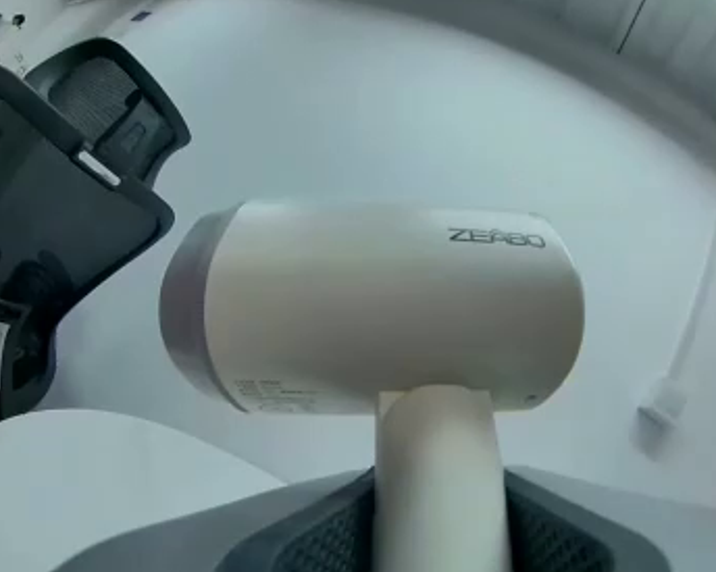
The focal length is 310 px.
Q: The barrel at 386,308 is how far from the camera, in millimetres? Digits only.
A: 96
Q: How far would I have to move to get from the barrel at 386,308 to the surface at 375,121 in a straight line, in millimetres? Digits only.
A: 936
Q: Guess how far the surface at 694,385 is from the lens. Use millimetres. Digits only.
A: 444
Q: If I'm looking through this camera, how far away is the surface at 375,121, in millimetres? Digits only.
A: 891
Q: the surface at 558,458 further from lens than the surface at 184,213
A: No.
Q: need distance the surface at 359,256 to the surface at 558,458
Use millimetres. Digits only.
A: 651
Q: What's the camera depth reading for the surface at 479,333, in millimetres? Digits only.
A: 92
